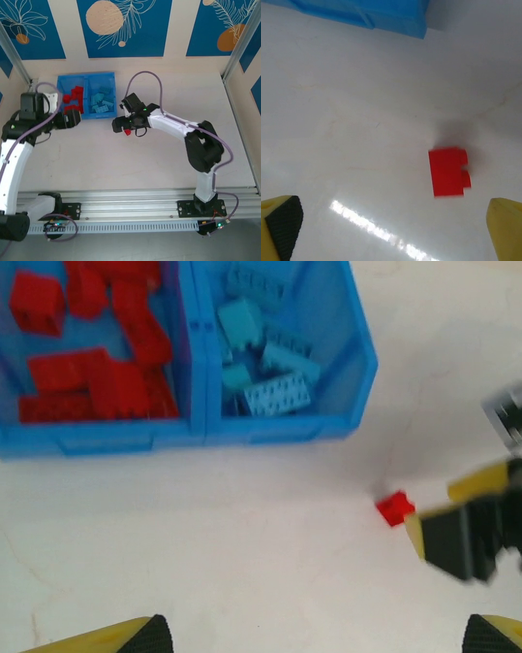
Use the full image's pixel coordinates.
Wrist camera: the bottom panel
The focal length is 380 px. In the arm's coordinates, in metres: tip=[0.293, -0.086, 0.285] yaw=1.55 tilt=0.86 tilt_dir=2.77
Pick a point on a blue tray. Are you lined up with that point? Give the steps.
Blue tray: pixel (194, 437)
Where the gripper would land if lowered vertically: (202, 632)
Gap right in the image ~ -0.025 m
Gap up in the image ~ 0.156 m
Image right, in the arm's axes = (cos(yaw), sin(yaw)) = (cos(1.55), sin(1.55)) = (0.021, 1.000)
Image up, in the arm's axes = (-sin(yaw), cos(yaw)) = (-1.000, 0.021)
Move = gap right * image right + gap up * image up = -0.025 * (0.021, 1.000) + 0.156 * (-1.000, 0.021) = (-0.157, -0.022) m
New position = tip + move = (0.293, -0.086) + (-0.157, -0.022) = (0.136, -0.108) m
Length of the move = sqrt((-0.157)**2 + (-0.022)**2) = 0.159 m
Lined up (within 0.02 m)? 0.159 >= 0.02, so no
